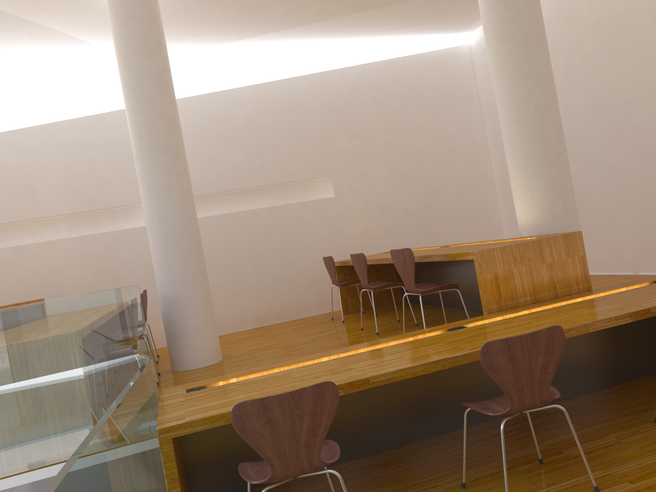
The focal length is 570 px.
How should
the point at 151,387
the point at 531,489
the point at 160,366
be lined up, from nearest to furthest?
1. the point at 531,489
2. the point at 151,387
3. the point at 160,366

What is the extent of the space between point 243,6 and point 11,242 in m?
3.58

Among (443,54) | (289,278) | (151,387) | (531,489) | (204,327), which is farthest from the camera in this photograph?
(443,54)

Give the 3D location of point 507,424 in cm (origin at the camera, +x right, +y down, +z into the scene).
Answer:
(101, 101, 321)

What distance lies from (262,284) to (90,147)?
2.45m

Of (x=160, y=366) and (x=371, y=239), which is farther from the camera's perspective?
(x=371, y=239)

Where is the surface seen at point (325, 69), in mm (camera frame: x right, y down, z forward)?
(-36, -2227, 7170)

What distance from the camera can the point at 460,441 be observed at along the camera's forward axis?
3.08 metres

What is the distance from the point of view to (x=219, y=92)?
6.69 meters

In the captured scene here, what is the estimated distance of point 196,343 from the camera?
4.64m

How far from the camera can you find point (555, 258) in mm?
3535

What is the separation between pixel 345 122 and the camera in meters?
7.08

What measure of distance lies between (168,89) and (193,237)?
1261 millimetres

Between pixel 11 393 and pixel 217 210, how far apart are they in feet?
14.2

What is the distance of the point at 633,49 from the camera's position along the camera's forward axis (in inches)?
201

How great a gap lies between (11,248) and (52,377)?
3944mm

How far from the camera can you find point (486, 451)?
289 centimetres

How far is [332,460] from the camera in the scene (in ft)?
6.79

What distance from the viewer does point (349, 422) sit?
3.08m

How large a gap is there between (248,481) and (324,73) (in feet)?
19.2

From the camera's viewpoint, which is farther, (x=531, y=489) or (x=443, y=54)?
(x=443, y=54)

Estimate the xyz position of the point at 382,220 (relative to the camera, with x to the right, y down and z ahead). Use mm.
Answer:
(689, -326, 7147)
